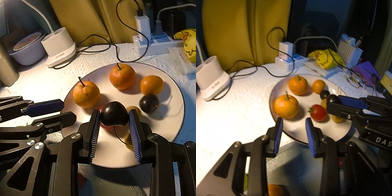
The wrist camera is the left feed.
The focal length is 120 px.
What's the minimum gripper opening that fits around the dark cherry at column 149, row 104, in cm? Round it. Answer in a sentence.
The dark cherry at column 149, row 104 is approximately 3 cm in width.
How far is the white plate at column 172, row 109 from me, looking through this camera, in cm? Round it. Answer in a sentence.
From the viewpoint of this photo, the white plate at column 172, row 109 is 16 cm away.
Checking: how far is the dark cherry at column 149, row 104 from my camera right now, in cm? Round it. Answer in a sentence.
From where the picture was taken, the dark cherry at column 149, row 104 is about 16 cm away.
